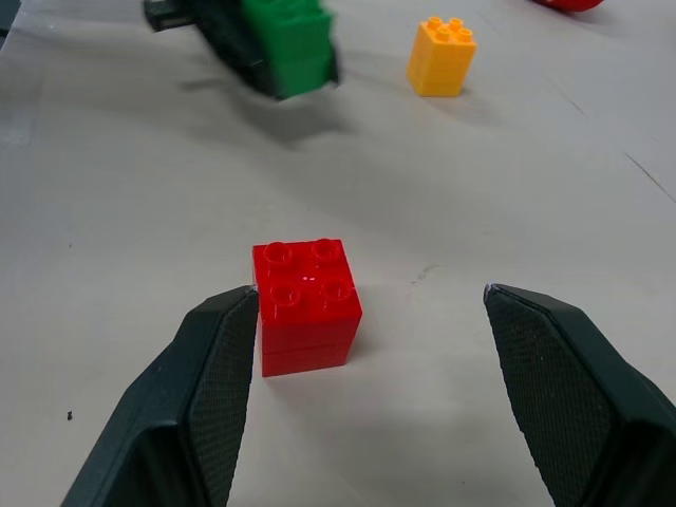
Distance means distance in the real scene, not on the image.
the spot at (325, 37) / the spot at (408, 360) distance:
5.9 in.
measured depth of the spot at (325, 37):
7.7 in.
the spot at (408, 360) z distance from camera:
6.2 in.
